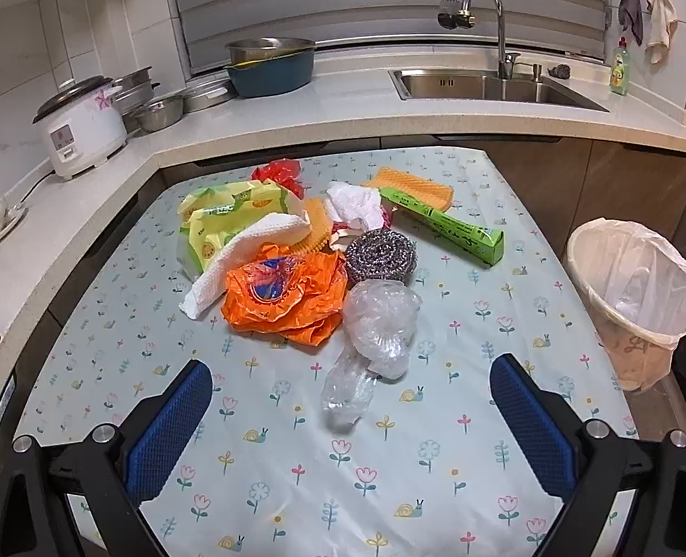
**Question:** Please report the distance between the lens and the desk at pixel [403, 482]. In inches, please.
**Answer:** 8.5 in

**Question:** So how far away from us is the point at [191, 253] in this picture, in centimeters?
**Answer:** 37.1 cm

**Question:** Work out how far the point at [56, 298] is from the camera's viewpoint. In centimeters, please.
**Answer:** 39.5 cm

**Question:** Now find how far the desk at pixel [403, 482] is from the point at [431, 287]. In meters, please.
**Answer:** 0.203 m

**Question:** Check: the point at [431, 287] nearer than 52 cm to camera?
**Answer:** yes

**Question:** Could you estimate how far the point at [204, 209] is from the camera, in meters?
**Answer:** 0.373 m

